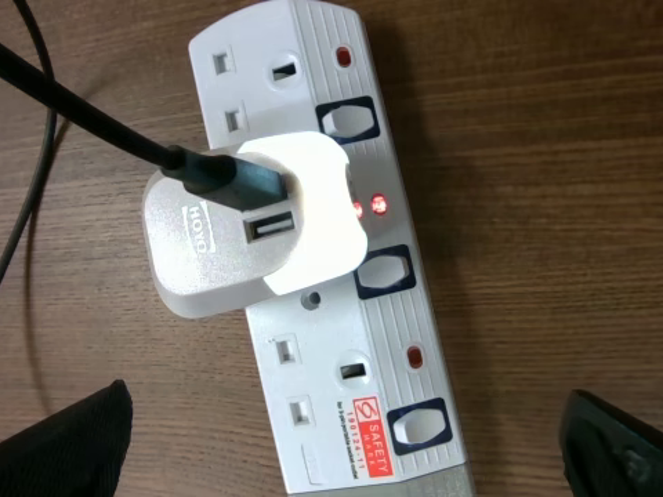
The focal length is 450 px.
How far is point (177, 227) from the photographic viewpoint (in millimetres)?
133

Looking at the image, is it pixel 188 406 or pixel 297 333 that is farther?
pixel 188 406

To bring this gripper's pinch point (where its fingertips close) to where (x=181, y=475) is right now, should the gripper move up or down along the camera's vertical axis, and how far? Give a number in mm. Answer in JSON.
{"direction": "down", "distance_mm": 67}

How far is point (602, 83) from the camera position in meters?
0.154

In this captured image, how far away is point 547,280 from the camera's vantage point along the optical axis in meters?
0.160

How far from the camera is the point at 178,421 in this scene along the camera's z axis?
20.1cm

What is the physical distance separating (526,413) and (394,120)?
0.121 meters

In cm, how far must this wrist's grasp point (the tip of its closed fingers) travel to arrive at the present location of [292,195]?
5.9

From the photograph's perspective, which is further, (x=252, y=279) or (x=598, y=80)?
(x=598, y=80)

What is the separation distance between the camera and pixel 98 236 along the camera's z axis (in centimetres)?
21.1

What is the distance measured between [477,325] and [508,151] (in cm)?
6.6

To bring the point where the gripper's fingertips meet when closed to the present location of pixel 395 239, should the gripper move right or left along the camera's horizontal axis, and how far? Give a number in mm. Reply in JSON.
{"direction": "right", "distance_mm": 19}

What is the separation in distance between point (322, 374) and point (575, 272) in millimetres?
97

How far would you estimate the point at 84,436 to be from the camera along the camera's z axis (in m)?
0.081

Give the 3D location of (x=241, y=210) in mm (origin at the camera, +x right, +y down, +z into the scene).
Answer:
(-25, -10, 125)

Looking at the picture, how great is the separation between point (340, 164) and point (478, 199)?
66mm

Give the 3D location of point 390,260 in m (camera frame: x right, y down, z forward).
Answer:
(0.020, 0.004, 0.154)

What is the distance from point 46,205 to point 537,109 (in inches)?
8.76

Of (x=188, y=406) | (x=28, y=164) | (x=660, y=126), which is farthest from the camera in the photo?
(x=28, y=164)

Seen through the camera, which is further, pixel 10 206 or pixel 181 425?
pixel 10 206

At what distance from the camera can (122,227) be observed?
0.681 ft

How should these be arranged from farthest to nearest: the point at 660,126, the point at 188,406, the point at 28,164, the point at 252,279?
the point at 28,164 > the point at 188,406 > the point at 660,126 > the point at 252,279

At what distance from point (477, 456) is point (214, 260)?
0.400 ft

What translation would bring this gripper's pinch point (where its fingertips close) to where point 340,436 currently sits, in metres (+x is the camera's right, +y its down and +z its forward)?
(0.000, 0.031, 0.061)

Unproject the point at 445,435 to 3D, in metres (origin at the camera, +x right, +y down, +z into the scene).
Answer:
(0.040, 0.065, 0.155)

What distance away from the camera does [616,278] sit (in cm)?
15.4

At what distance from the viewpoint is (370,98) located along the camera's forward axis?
0.521 ft
